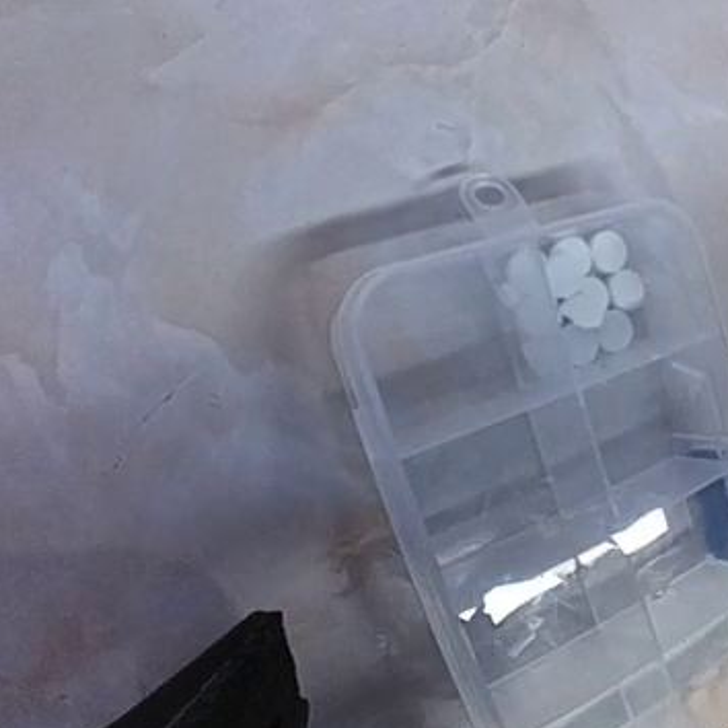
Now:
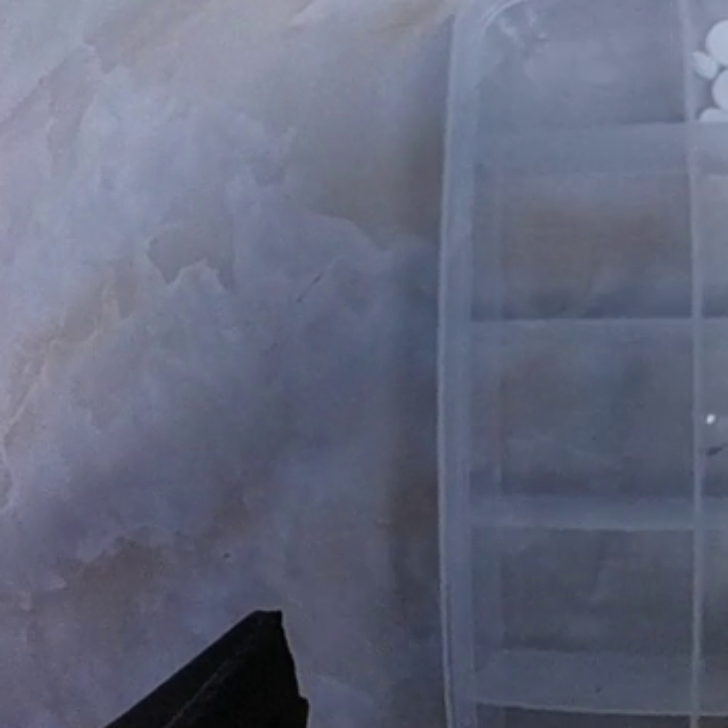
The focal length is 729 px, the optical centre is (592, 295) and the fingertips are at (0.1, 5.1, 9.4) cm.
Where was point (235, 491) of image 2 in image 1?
[71, 627]
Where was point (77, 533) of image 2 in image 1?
out of view
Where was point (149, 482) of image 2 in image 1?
out of view
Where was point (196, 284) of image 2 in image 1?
[5, 383]
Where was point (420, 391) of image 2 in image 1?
[288, 520]
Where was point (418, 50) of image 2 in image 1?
[288, 157]
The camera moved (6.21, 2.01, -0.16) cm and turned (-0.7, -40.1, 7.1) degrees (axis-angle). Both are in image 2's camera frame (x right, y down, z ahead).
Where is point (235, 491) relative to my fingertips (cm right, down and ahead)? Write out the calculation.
In image 1: (71, 627)
Lens distortion: too large to triangulate
Depth by eye ≈ 11.5 cm
Right of the camera ≈ -6.3 cm
Down from the camera ≈ 3.5 cm
Offset = (right, down, depth) - fingertips = (-6.3, 3.5, 11.5) - (0.1, 5.1, 9.4) = (-6.4, -1.6, 2.1) cm
Would the fingertips close on that exact spot? no
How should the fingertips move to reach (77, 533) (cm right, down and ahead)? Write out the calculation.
In image 1: out of view, so can't triangulate
Depth by eye ≈ 12.0 cm
Right of the camera ≈ -10.8 cm
Down from the camera ≈ 5.0 cm
Offset = (right, down, depth) - fingertips = (-10.8, 5.0, 12.0) - (0.1, 5.1, 9.4) = (-10.9, -0.1, 2.6) cm
Would the fingertips close on that exact spot? no
